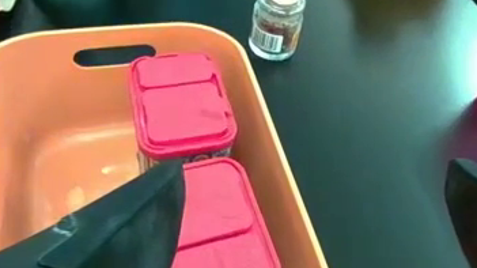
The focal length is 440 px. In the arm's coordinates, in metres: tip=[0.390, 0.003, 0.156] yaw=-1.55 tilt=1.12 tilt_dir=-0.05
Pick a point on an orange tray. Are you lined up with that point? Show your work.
Orange tray: at (2, 82)
Where the gripper would land if lowered straight down: below the picture
Offset right in the picture ≈ -0.150 m
Offset up in the picture ≈ 0.109 m
Picture right, in the arm's axes = (cos(yaw), sin(yaw)) = (cos(-1.55), sin(-1.55)) = (0.021, -1.000)
Picture up, in the arm's axes = (-sin(yaw), cos(yaw)) = (1.000, 0.021)
Move = offset right × picture right + offset up × picture up = -0.150 × (0.021, -1.000) + 0.109 × (1.000, 0.021) = (0.106, 0.152) m
New position = tip + move = (0.390, 0.003) + (0.106, 0.152) = (0.496, 0.155) m
Length of the move = √(0.106² + 0.152²) = 0.185 m
Lined up (within 0.02 m)? 0.185 ≥ 0.02, so no
